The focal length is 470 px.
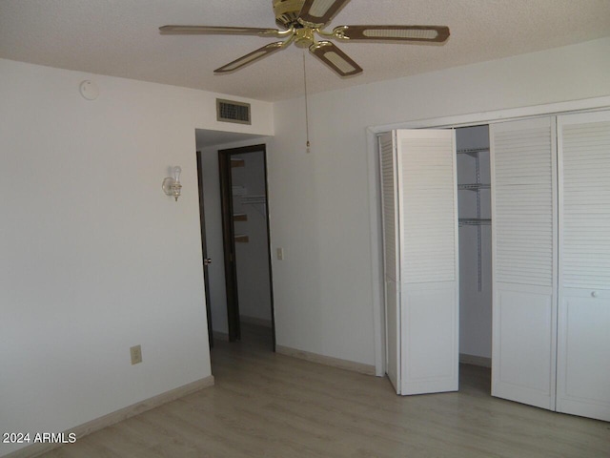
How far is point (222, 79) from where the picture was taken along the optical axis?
3.51 m

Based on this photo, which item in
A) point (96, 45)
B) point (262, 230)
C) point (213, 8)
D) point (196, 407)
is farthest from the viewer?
point (262, 230)

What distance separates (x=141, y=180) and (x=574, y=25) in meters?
2.94

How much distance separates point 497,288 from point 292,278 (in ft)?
6.21

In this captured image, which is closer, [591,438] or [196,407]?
[591,438]

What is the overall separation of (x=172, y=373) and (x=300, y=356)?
1.29 meters

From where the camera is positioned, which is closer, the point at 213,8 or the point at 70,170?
the point at 213,8

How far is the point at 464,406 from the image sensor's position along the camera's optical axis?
3.30 meters

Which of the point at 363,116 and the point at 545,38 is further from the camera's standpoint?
the point at 363,116

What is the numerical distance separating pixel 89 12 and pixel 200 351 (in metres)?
2.64

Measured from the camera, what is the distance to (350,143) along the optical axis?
396cm

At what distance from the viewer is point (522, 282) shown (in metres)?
3.20

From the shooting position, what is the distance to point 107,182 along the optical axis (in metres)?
3.25

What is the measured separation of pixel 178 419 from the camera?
3322 millimetres

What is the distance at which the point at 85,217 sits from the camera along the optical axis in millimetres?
3133

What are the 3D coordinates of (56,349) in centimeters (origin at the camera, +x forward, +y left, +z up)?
(299, 158, -77)

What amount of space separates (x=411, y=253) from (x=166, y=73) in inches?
85.1

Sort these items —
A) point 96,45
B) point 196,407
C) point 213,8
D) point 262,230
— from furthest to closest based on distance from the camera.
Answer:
point 262,230
point 196,407
point 96,45
point 213,8

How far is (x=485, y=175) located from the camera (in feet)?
13.1

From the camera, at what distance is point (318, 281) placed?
14.1 ft

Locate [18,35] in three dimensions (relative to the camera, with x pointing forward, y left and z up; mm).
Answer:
(2396, 1464, 987)

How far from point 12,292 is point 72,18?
1.62 meters

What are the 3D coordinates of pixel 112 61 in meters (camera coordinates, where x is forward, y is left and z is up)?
(2.93, 1.20, 1.04)
